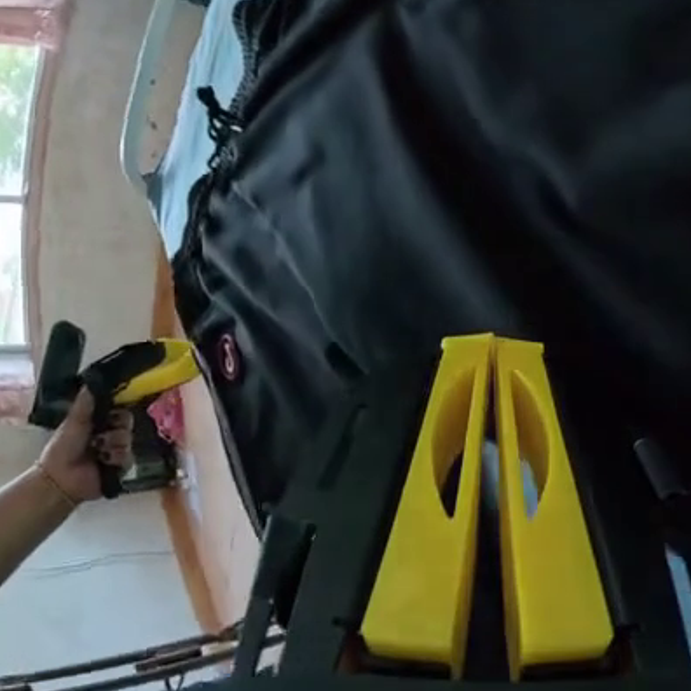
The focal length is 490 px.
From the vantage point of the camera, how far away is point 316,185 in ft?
1.101

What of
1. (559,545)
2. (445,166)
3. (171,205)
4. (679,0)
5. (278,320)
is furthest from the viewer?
(171,205)

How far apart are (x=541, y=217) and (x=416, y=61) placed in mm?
134

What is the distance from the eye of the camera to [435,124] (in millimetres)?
232

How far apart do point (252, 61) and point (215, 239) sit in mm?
182

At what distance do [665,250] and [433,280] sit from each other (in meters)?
0.112

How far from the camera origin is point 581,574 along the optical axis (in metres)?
0.061

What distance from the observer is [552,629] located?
5.6cm

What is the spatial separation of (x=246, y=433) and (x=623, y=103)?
16.47 inches

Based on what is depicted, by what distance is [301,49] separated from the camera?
1.202ft

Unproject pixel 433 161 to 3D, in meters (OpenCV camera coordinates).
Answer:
(0.040, -0.090, 0.229)

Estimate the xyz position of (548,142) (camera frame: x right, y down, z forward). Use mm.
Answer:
(78, -84, 177)

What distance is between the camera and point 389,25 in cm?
27.0

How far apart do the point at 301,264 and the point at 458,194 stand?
15.0 centimetres

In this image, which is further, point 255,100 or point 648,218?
point 255,100

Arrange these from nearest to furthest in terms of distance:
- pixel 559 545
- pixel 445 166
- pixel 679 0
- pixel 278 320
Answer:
pixel 559 545 < pixel 679 0 < pixel 445 166 < pixel 278 320

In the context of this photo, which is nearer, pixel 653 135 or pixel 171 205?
pixel 653 135

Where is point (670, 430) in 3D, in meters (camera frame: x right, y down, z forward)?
(0.100, 0.027, 0.128)

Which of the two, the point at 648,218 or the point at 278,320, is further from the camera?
the point at 278,320

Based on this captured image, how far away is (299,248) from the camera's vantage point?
0.345 m

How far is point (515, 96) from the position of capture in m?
0.191

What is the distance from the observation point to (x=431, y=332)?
22.3 centimetres

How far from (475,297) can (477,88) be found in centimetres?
10.3
